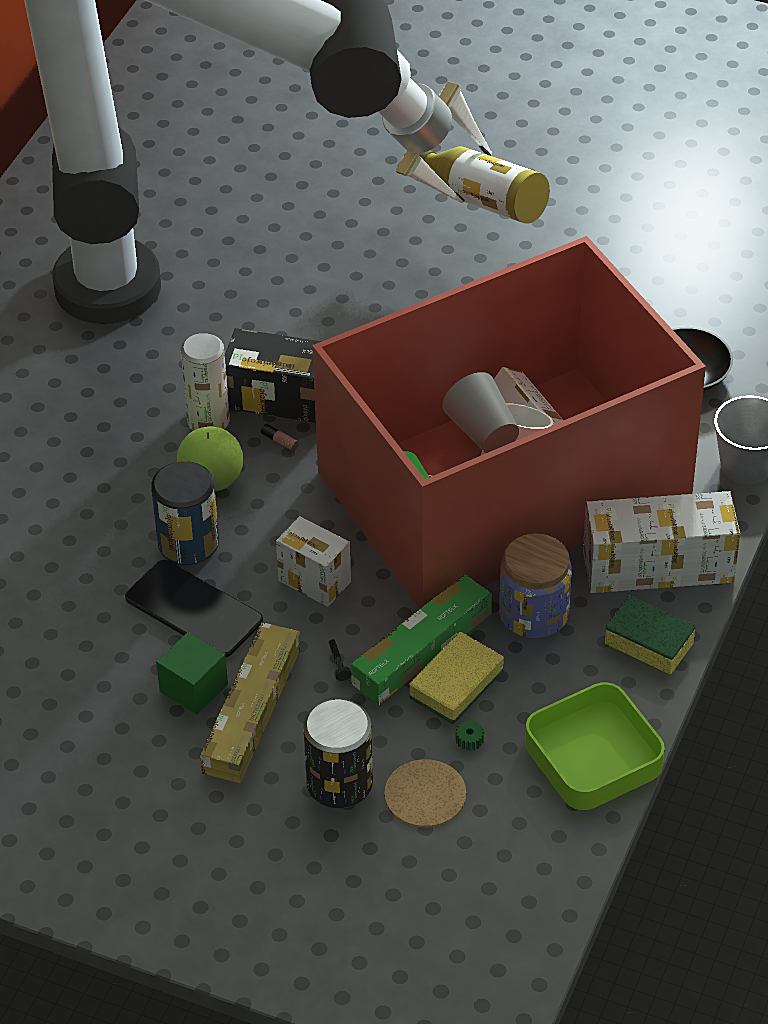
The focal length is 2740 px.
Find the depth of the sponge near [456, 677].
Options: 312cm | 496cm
312cm
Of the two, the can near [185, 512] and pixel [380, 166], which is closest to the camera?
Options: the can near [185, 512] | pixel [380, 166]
the can near [185, 512]
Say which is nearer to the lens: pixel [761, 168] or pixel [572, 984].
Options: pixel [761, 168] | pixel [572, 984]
pixel [572, 984]
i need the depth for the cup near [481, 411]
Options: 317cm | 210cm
317cm
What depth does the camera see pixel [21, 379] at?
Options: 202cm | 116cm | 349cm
349cm
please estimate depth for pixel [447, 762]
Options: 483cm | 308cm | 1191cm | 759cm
308cm
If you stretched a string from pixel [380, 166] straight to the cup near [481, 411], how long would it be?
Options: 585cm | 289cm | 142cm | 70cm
70cm
